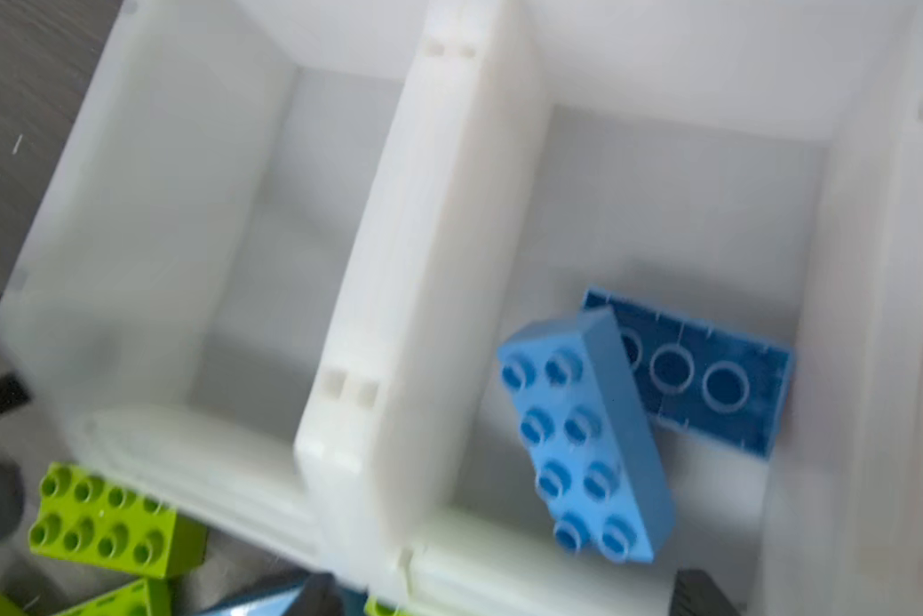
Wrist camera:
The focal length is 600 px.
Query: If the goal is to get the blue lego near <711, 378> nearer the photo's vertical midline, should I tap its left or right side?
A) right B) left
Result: A
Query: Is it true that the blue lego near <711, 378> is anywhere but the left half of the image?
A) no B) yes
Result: B
